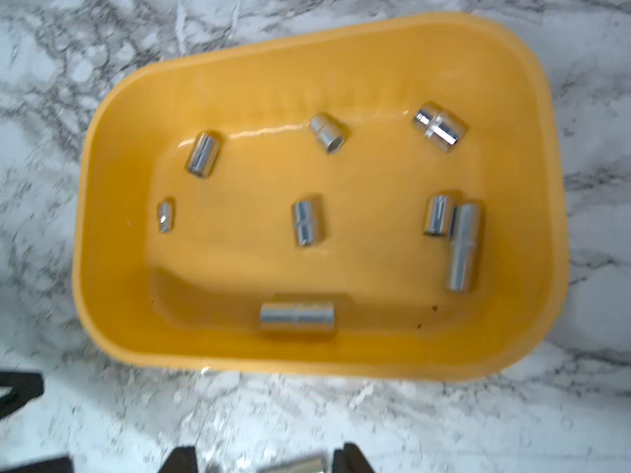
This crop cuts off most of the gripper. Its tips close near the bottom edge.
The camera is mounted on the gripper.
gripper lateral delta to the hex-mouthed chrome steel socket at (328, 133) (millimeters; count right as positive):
39
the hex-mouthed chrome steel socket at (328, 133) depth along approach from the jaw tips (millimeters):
185
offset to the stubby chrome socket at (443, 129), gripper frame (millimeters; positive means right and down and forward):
104, -60, 164
